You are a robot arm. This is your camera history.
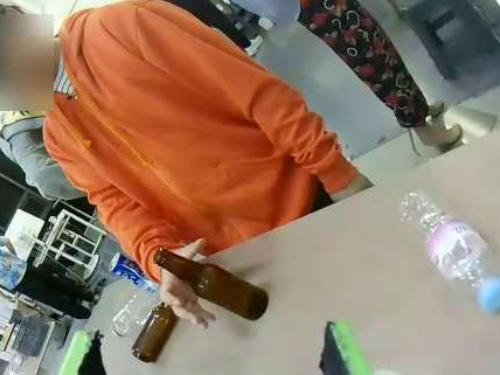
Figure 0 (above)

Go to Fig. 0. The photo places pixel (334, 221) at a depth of 62.0 cm.
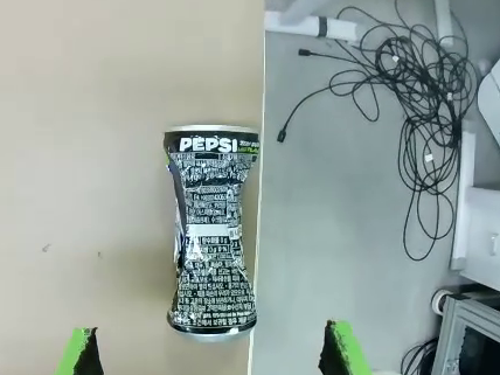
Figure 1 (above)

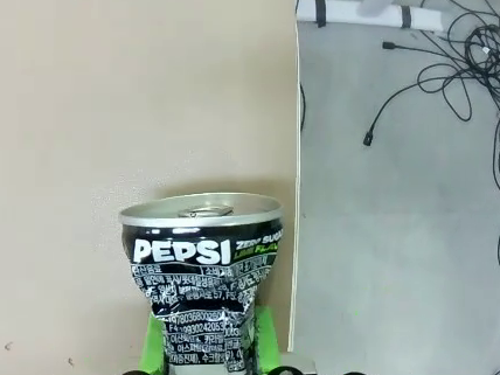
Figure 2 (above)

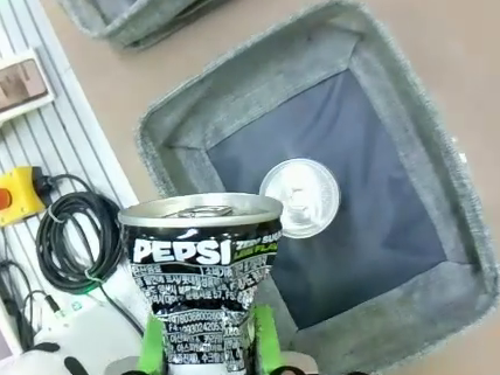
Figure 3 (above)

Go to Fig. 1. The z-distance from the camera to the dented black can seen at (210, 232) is 20.9 cm.
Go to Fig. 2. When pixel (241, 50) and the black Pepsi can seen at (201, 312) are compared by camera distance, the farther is pixel (241, 50).
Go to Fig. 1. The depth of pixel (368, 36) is 122.4 cm.
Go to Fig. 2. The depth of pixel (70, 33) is 15.4 cm.
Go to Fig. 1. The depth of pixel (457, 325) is 119.8 cm.
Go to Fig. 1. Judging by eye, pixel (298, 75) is 118.1 cm from the camera.
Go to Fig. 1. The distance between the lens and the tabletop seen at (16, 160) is 22.3 cm.
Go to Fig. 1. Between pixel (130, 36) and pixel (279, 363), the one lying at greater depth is pixel (279, 363).
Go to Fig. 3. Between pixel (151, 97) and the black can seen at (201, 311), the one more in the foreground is the black can seen at (201, 311).
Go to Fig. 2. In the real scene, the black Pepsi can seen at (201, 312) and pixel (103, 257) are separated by 6.9 cm, point to point.
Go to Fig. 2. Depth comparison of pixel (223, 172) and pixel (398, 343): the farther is pixel (398, 343).
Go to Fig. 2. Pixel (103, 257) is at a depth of 16.2 cm.
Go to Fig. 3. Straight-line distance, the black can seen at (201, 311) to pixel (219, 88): 29.0 cm.
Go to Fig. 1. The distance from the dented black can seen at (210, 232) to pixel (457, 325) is 127.9 cm.
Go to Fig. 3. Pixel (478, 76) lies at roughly 35.9 cm from the camera.
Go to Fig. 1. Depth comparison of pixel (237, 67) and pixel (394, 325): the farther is pixel (394, 325).
